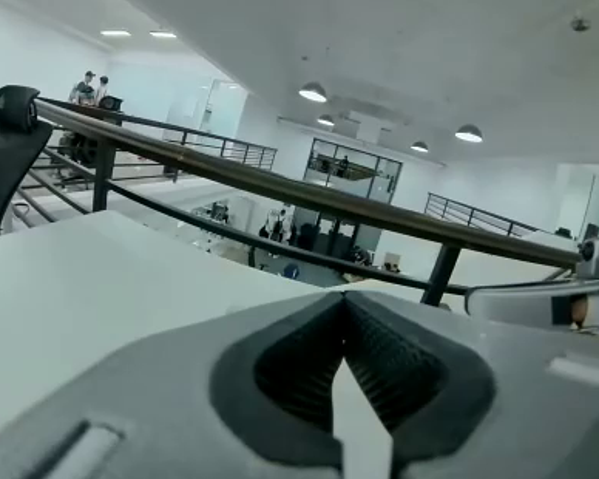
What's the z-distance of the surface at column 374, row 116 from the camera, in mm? 5956 mm or so.
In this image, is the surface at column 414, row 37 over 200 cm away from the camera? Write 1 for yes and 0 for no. 1
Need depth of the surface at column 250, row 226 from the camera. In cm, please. The surface at column 250, row 226 sits about 858.3 cm away.
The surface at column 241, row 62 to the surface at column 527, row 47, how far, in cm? Close to 483.0 cm.
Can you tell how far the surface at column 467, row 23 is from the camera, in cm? Depth: 175.9 cm.
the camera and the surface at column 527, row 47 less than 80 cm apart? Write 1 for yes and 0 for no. 0
